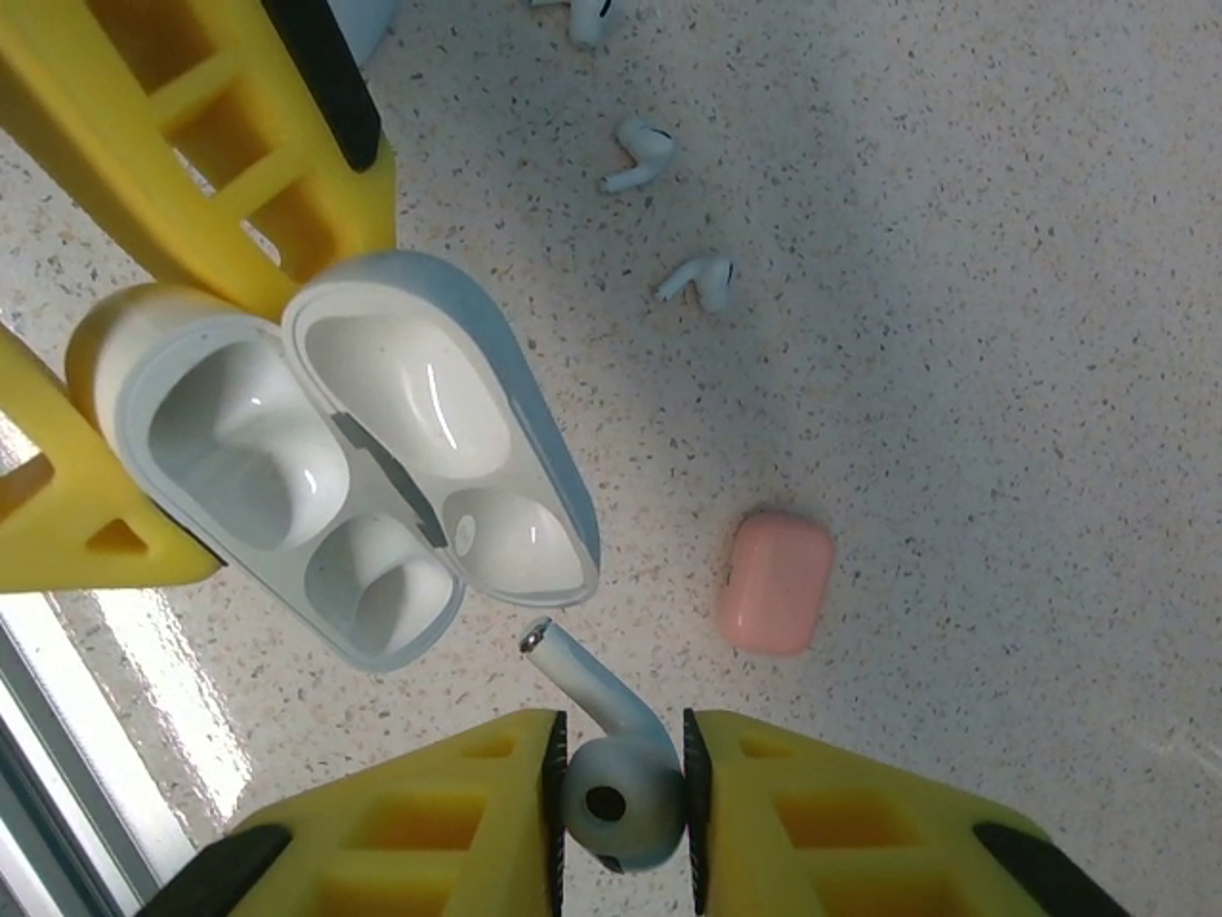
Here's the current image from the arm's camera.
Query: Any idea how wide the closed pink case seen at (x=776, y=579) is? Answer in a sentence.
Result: My estimate is 0.044 m.
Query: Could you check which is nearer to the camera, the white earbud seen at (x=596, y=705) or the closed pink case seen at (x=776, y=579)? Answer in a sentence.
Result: That's the white earbud.
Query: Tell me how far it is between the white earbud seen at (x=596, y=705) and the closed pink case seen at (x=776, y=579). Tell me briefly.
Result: Just about 0.224 m.
